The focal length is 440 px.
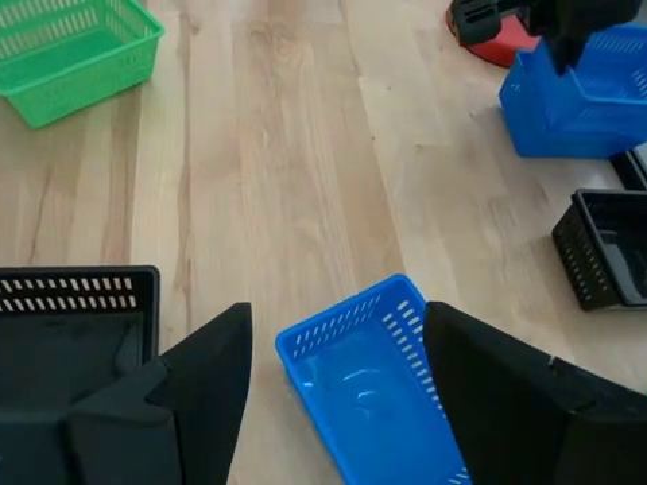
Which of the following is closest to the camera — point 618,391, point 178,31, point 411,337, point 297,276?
point 618,391

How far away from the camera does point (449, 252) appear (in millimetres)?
418

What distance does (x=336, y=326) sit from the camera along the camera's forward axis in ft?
1.062

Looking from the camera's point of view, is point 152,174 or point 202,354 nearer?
point 202,354

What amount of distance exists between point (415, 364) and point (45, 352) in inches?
10.69

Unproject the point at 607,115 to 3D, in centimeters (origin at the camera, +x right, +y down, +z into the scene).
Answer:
(27.1, -12.2, 43.3)

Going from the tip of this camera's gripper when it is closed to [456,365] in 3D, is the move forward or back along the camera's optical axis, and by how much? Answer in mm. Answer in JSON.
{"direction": "back", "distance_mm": 20}

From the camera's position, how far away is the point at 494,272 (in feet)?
1.376

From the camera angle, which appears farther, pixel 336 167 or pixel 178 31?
pixel 178 31

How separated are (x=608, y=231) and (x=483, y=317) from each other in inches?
7.31

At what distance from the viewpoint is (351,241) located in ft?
1.301

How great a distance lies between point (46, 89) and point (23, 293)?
0.570ft

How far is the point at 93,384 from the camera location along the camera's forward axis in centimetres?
29.0

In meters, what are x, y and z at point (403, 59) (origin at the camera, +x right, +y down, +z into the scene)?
(0.096, -0.221, 0.535)

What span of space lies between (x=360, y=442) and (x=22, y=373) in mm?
241

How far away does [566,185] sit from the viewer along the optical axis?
0.498 meters

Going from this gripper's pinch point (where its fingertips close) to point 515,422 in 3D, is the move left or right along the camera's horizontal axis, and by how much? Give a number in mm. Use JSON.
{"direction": "right", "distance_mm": 27}

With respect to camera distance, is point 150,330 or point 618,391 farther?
point 150,330

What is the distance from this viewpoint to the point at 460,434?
0.089 m

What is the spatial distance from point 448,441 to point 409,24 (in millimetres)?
494

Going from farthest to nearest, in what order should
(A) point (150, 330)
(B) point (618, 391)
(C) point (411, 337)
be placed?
1. (C) point (411, 337)
2. (A) point (150, 330)
3. (B) point (618, 391)

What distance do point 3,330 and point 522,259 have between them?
444mm

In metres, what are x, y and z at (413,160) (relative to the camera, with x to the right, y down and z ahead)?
(0.092, -0.085, 0.461)

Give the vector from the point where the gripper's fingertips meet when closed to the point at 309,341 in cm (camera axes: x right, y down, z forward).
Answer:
(-1.4, 5.2, 20.4)

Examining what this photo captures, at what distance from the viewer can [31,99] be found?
33.9 cm

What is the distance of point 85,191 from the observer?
0.356 metres

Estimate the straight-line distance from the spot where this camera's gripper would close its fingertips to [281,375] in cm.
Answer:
23.4
